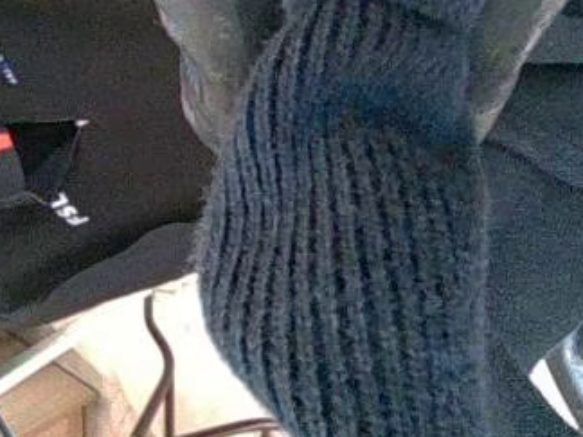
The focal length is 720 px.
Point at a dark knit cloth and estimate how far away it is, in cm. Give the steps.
Location: (344, 231)
Endpoints: (199, 266), (486, 207)
Apparent span = √((486 - 199)² + (266 - 207)²) = 293 px
Physical span ≈ 2.4 cm
Depth = focal length · physical span / apparent span = 720 · 2.4 / 293 = 5.9 cm
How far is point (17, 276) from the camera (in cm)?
67.7
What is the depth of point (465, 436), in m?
0.057
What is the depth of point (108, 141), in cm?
78.1
